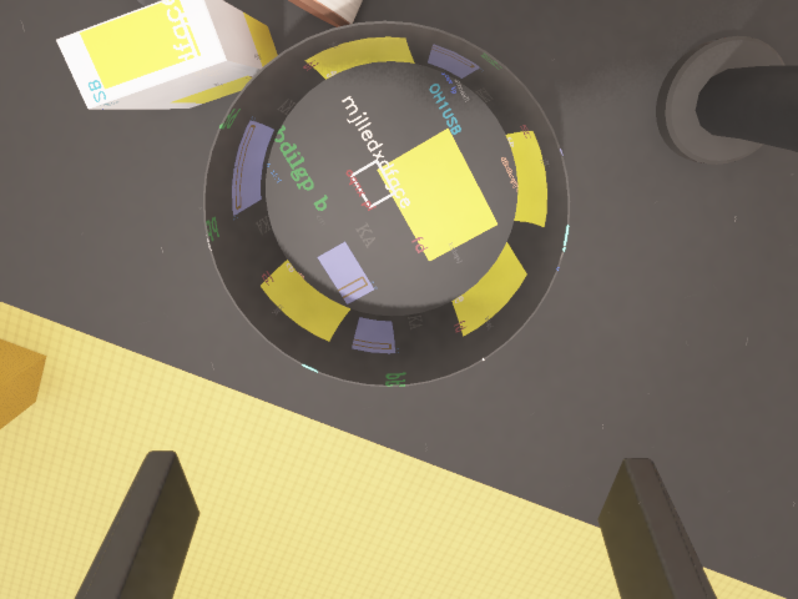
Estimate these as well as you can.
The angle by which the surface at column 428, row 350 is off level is 85 degrees.
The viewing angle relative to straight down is 19 degrees.
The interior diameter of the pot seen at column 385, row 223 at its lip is 23.0 cm.
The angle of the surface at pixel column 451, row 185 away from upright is 90 degrees.
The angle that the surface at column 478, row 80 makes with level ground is 80 degrees.
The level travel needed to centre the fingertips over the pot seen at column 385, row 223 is 1.8 cm.
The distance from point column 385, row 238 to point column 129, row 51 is 23.0 cm.
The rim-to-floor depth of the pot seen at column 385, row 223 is 10.6 cm.
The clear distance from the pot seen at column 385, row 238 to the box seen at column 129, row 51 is 0.8 cm.
